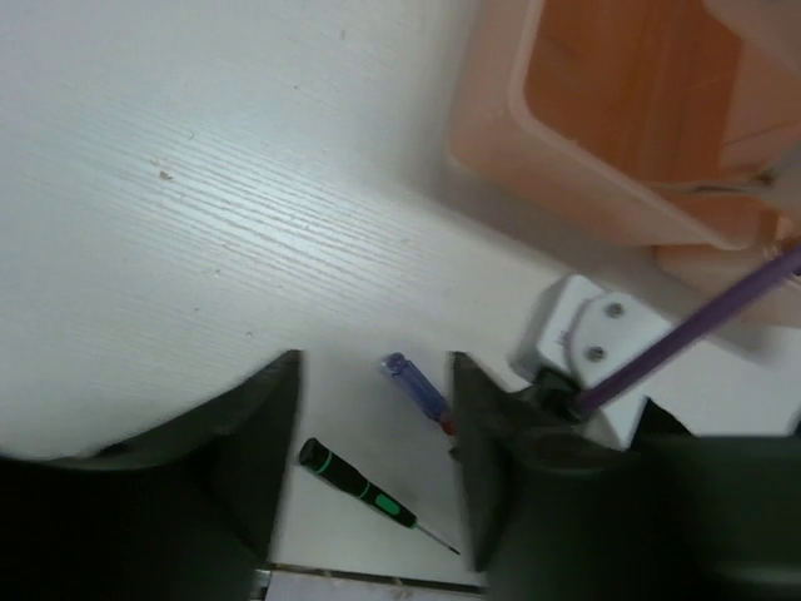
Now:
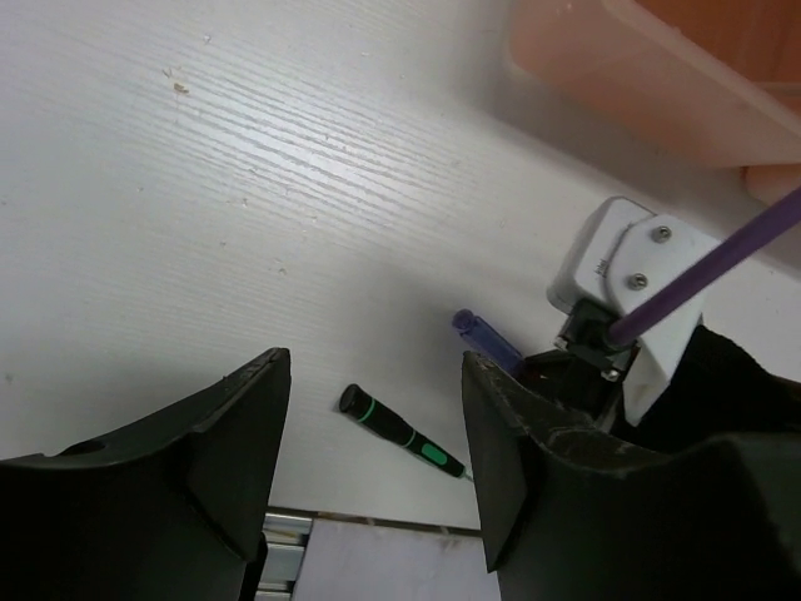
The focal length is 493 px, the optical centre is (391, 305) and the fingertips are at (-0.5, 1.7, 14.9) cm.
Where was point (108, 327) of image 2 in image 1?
[87, 385]
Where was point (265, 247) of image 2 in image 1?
[235, 312]
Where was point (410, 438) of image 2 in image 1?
[365, 489]
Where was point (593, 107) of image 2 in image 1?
[523, 195]
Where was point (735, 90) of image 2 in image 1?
[625, 188]
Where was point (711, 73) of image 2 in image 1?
[605, 174]
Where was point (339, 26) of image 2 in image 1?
[304, 127]
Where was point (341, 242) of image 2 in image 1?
[303, 308]
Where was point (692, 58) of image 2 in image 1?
[588, 162]
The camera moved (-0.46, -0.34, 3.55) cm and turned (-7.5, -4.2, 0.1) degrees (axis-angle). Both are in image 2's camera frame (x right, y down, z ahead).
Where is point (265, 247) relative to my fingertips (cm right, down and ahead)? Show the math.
In image 1: (235, 312)
Lens distortion: small
Without the rotation = (235, 312) rotated by (7.5, 4.2, -0.1) degrees = (273, 248)
Parallax in x = 273 − 265 = 8 px, too small to triangulate
Depth by eye ≈ 26.8 cm
Right of the camera = (x − centre x) × depth ÷ focal length = (265 − 391) × 26.8 ÷ 493 = -6.8 cm
Down from the camera = (y − centre y) × depth ÷ focal length = (247 − 305) × 26.8 ÷ 493 = -3.2 cm
Offset = (right, down, depth) − fingertips = (-6.8, -3.2, 26.8) − (-0.5, 1.7, 14.9) = (-6.3, -4.9, 11.9) cm
If I closed now, would that point be between the fingertips? no
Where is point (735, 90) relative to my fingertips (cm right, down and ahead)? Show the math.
In image 1: (625, 188)
Lens distortion: small
Without the rotation = (625, 188) rotated by (7.5, 4.2, -0.1) degrees = (682, 110)
Parallax in x = 682 − 735 = -53 px
Pixels from centre = 682 − 391 = 291 px
Depth = (focal length × move right − pixels from centre × move ahead) ÷ parallax = (493 × (-0.46) − 291 × 3.55) ÷ (-53) = (-226.78 − 1033.05) ÷ (-53) = -1259.83 ÷ (-53) = 23.8 cm
Right of the camera ≈ 16.9 cm
Down from the camera ≈ -10.5 cm
Offset = (right, down, depth) − fingertips = (16.9, -10.5, 23.8) − (-0.5, 1.7, 14.9) = (17.4, -12.2, 8.9) cm
If I closed now, would that point be between the fingertips? no
